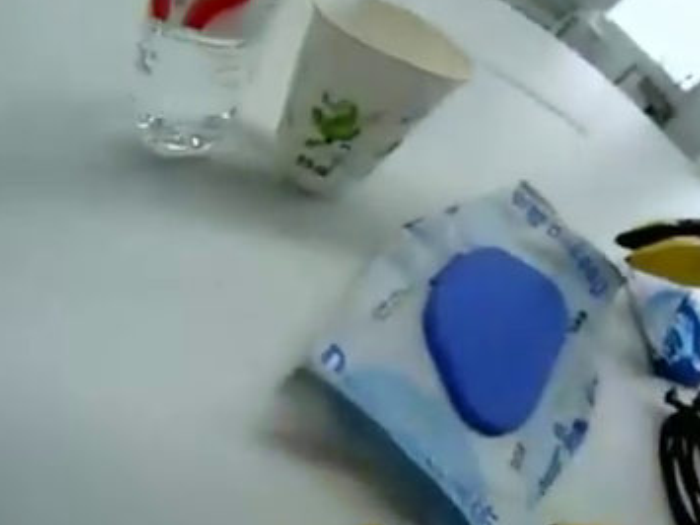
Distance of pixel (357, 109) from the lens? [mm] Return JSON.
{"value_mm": 154}

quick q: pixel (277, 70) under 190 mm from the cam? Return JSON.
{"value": false}

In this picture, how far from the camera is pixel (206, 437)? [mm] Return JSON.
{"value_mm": 119}

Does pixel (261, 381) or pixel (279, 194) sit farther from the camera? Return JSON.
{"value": "pixel (279, 194)"}

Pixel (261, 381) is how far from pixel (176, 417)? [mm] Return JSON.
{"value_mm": 32}

